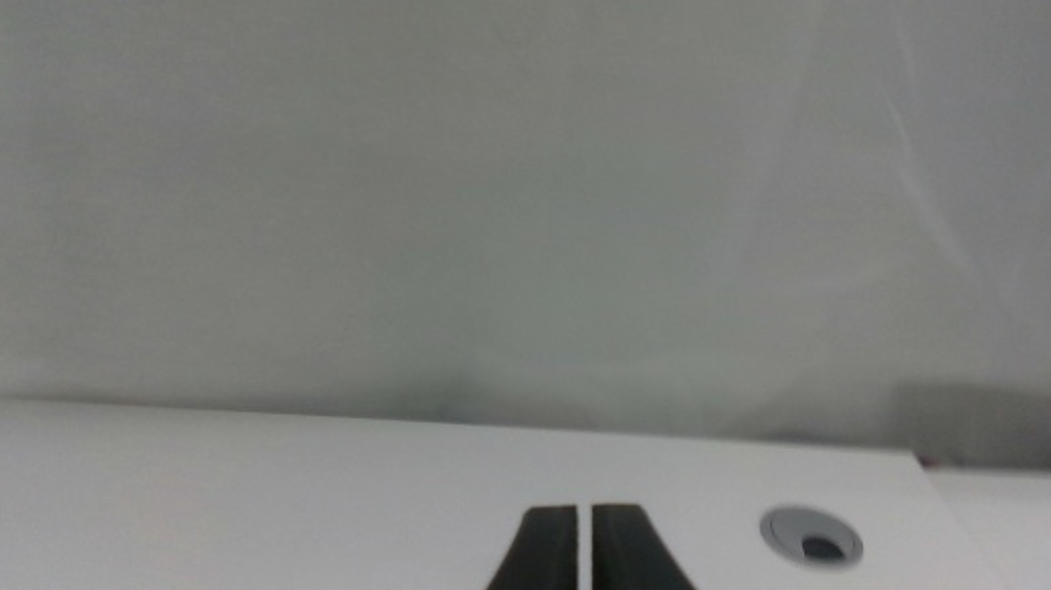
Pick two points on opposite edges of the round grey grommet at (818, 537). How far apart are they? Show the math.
True size ~ 5.6 cm
Edge pixels: (762, 537), (857, 537)
Size in the image = 857 - 762 = 95 px
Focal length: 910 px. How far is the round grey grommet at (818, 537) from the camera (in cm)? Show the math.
Depth = focal length * true size / size in the image = 910 * 5.6 / 95 = 53.6 cm
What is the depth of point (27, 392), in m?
0.574
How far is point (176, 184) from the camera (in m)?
0.531
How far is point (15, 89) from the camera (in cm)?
49.7
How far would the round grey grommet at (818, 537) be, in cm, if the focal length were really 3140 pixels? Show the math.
Depth = focal length * true size / size in the image = 3140 * 5.6 / 95 = 185.1 cm
